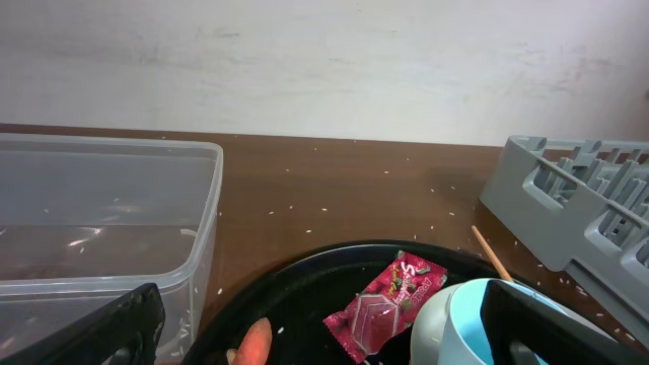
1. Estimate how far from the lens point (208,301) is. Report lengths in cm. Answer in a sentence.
It's 29.2 centimeters away.
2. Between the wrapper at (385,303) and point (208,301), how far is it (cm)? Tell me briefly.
About 16.0 centimeters.
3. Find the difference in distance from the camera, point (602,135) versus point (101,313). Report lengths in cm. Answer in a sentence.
That's about 67.5 centimeters.
